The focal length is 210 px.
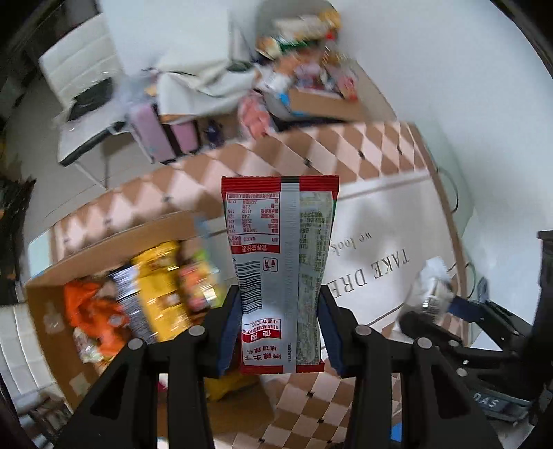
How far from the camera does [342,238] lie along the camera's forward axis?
32.7 centimetres

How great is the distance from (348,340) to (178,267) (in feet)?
0.753

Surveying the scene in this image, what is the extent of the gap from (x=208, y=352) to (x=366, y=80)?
0.968m

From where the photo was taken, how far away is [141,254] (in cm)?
24.2

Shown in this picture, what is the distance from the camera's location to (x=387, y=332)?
0.318 metres

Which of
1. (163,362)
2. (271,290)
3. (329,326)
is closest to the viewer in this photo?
(163,362)

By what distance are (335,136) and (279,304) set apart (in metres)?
0.347

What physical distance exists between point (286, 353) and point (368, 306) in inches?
9.95

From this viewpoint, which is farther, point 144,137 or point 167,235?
point 144,137

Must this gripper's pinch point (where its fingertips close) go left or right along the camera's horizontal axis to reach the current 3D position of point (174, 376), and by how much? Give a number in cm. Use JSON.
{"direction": "left", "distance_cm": 3.1}

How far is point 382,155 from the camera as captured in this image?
0.371m

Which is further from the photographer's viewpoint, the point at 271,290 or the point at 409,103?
the point at 409,103

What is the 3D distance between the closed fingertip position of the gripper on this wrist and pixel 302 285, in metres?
0.032

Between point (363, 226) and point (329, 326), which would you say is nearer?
point (329, 326)

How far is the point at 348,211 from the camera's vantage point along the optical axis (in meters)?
0.336

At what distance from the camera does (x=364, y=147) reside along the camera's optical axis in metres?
0.364

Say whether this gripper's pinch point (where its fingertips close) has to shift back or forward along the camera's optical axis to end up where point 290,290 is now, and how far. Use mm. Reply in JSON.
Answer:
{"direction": "back", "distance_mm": 27}

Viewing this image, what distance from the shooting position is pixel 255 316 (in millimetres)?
110

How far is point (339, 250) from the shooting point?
0.323m

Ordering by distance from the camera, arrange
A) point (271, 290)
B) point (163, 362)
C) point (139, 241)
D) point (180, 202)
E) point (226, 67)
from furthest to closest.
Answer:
point (226, 67) > point (180, 202) > point (139, 241) > point (271, 290) > point (163, 362)

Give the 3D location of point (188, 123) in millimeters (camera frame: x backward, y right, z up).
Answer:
(-727, -366, 457)

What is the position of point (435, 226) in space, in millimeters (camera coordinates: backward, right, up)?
(-375, 346, 18)

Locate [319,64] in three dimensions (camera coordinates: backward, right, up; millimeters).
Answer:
(-623, 163, 668)

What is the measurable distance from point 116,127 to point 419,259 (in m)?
1.028

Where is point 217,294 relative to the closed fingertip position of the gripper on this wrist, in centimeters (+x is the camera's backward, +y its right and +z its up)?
(-8.8, -6.5, -3.0)

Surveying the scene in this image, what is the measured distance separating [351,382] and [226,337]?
0.344 m

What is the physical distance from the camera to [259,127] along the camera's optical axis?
722 millimetres
